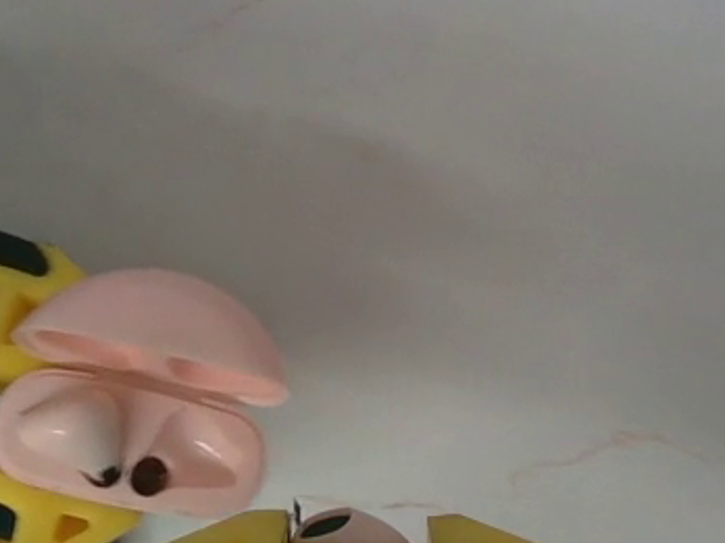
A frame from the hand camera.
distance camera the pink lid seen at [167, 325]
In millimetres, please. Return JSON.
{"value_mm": 135}
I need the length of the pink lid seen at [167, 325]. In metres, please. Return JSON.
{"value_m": 0.040}
